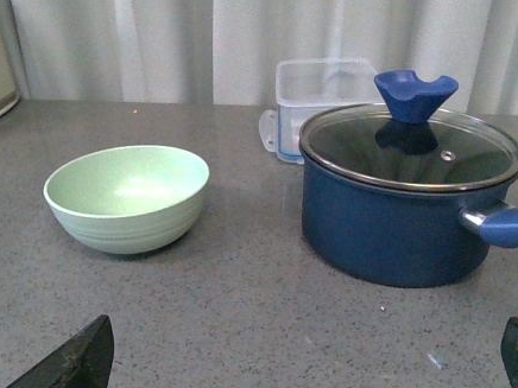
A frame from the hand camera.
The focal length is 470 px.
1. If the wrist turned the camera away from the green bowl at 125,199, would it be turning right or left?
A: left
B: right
B
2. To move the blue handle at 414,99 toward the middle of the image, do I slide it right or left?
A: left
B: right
A
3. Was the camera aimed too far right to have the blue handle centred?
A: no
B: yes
A
